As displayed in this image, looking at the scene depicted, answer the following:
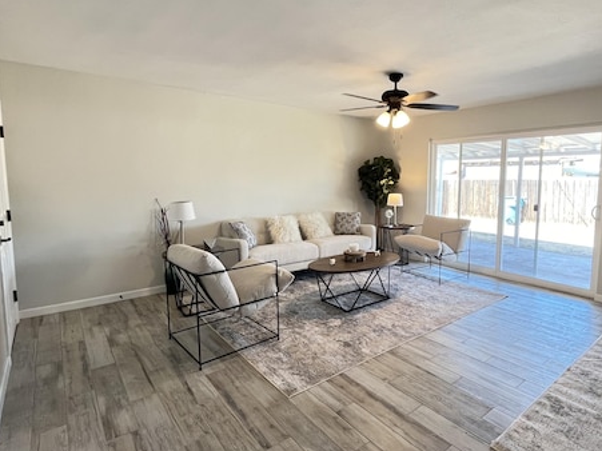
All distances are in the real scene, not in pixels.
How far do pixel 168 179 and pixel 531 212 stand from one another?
486 centimetres

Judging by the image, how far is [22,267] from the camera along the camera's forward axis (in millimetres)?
4027

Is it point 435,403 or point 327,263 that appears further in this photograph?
point 327,263

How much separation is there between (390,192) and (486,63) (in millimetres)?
3380

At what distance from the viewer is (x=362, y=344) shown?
3.09 m

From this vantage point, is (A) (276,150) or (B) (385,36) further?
(A) (276,150)

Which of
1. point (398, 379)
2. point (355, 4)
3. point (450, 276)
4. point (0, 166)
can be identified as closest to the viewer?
point (355, 4)

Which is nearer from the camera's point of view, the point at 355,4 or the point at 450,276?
the point at 355,4

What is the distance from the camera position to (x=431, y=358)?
9.15 ft

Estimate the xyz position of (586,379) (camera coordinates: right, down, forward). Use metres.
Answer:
(2.08, 1.12, 2.32)

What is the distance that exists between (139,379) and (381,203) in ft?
15.2

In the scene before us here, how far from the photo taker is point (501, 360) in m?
2.67

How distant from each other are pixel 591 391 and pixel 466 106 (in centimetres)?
400

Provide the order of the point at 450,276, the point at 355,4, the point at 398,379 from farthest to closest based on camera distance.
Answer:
the point at 450,276
the point at 398,379
the point at 355,4

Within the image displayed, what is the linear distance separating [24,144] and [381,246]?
5096mm

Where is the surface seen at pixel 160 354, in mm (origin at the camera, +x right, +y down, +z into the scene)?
(-1123, 1061, 3163)

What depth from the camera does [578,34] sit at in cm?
228

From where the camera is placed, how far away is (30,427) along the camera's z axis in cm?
237

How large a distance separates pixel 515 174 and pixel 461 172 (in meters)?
0.90

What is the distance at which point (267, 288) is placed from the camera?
10.7 ft

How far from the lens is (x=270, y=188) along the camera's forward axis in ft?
18.2

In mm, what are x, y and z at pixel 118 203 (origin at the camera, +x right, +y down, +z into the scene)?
(-2062, -268, 4418)

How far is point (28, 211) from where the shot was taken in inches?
157
